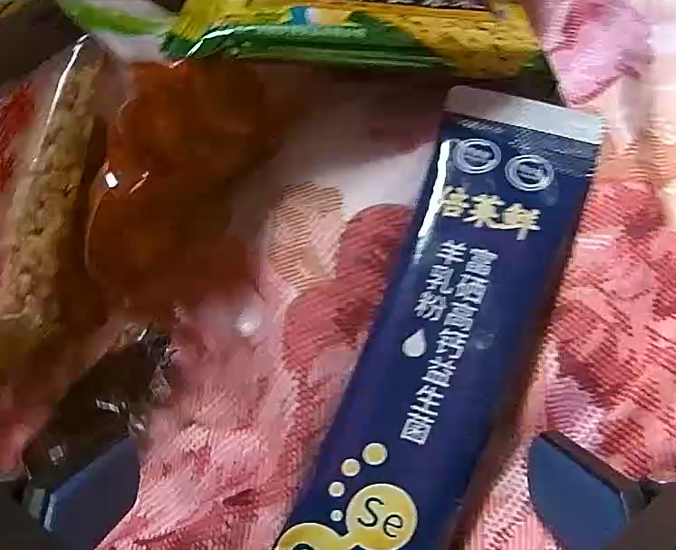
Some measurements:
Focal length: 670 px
the dark blue stick sachet near (472, 309) depth estimate: 6.4 in
the surface at (478, 231) distance from lens: 6.6 in
the surface at (140, 226) camera depth: 7.6 in
measured distance the dark blue stick sachet near (472, 309) to the surface at (270, 475): 2.6 in
the surface at (270, 475) camera range: 6.6 in
the surface at (87, 121) depth from viewpoint: 8.1 in
depth of the surface at (590, 299): 6.2 in
the surface at (423, 225) depth (from camera): 6.8 in
